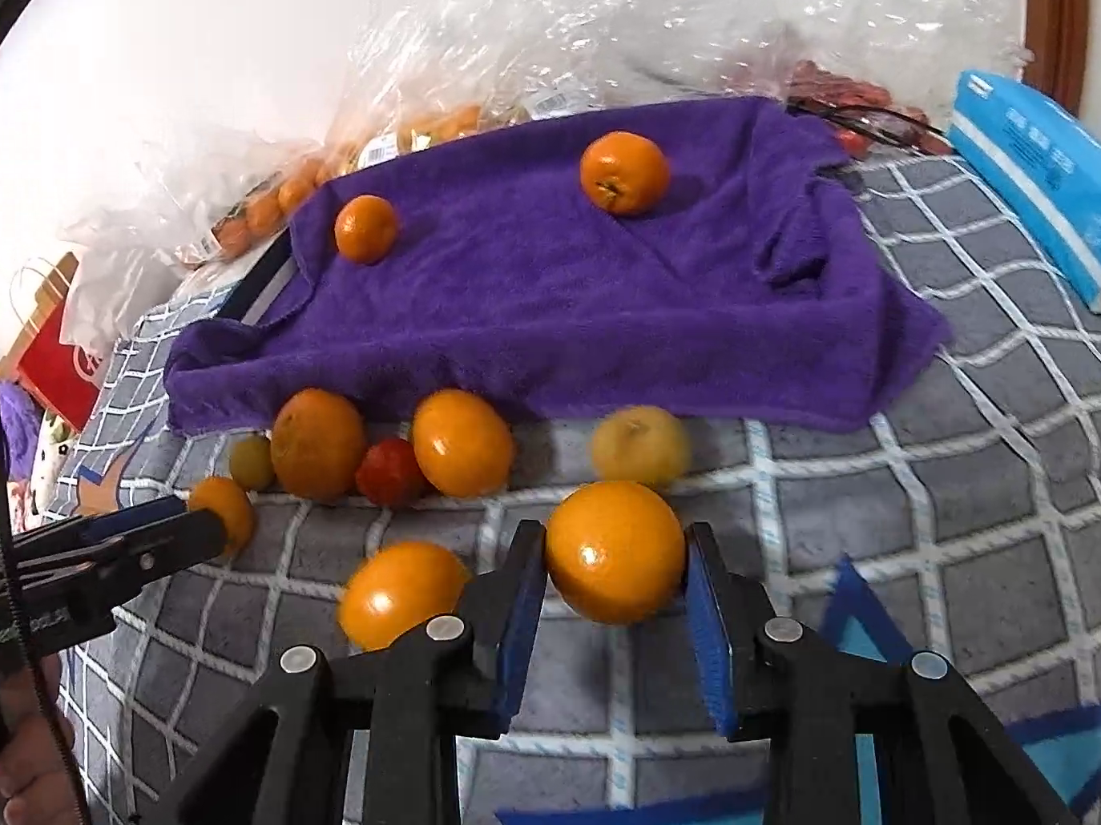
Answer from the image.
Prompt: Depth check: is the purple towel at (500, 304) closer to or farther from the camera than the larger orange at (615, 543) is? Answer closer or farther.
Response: Farther.

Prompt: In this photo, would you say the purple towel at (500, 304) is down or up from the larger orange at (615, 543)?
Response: Up.

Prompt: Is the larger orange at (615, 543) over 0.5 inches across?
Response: Yes.

